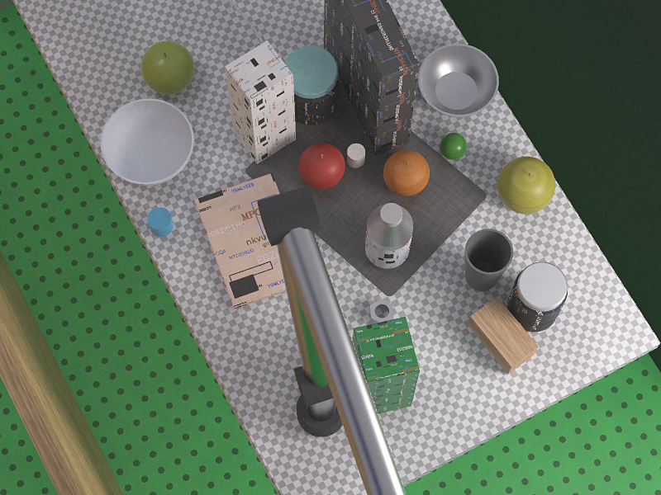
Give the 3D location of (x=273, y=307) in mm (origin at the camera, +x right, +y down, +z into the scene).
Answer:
(-80, 85, 2126)

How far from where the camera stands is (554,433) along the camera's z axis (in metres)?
2.879

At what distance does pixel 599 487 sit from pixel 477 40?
90.3 centimetres

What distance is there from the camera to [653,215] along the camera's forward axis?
2.569m

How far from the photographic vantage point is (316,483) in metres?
2.044

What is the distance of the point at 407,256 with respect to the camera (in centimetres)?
214.1

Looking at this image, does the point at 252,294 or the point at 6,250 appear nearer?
the point at 252,294

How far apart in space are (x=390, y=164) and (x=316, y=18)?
0.942ft

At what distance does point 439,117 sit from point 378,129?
15.0 cm

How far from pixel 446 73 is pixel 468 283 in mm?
330

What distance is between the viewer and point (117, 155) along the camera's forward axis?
2.186m

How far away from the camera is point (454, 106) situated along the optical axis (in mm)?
2227

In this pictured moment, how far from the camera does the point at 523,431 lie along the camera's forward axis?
9.448 feet

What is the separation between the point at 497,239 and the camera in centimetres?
207.0

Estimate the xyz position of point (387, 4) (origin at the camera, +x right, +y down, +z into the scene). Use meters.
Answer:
(0.076, -0.323, 1.994)

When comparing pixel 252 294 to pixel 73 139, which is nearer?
pixel 252 294

